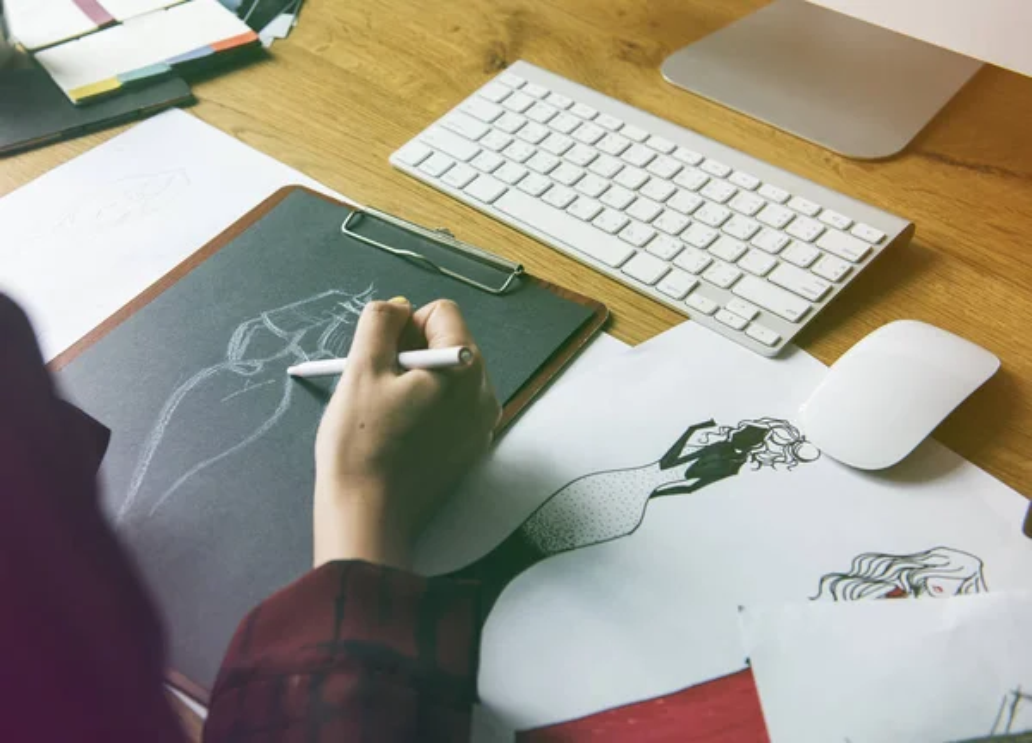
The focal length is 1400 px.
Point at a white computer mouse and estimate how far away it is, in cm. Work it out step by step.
Pixel: (893, 392)
Opposite edges: (812, 441), (974, 344)
Apparent size = sqrt((974 - 812)^2 + (441 - 344)^2) = 189 px
Physical size: about 9.9 cm
Depth = focal length * physical size / apparent size = 1400 * 9.9 / 189 = 73.3 cm
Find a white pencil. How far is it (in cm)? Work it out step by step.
Pixel: (401, 362)
Opposite edges: (288, 370), (472, 355)
Apparent size = sqrt((472 - 288)^2 + (370 - 355)^2) = 185 px
Physical size: about 9.6 cm
Depth = focal length * physical size / apparent size = 1400 * 9.6 / 185 = 72.6 cm
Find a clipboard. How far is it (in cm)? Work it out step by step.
Pixel: (253, 415)
Opposite edges: (119, 534), (444, 234)
Apparent size = sqrt((444 - 119)^2 + (534 - 234)^2) = 442 px
Physical size: about 24.6 cm
Depth = focal length * physical size / apparent size = 1400 * 24.6 / 442 = 77.9 cm
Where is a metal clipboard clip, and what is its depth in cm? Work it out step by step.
Pixel: (439, 241)
Opposite edges: (348, 217), (516, 277)
Apparent size = sqrt((516 - 348)^2 + (277 - 217)^2) = 178 px
Physical size: about 10.8 cm
Depth = focal length * physical size / apparent size = 1400 * 10.8 / 178 = 84.9 cm
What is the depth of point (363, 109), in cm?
97.1
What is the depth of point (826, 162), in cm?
89.6
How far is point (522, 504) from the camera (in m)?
0.726
